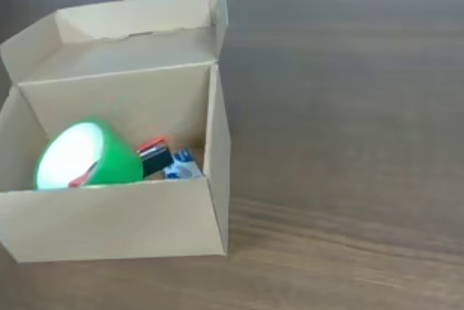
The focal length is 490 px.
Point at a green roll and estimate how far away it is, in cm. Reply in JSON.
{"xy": [86, 151], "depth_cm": 41.8}
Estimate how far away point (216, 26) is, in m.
0.50
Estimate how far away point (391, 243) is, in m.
0.39
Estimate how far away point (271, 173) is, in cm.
46.3
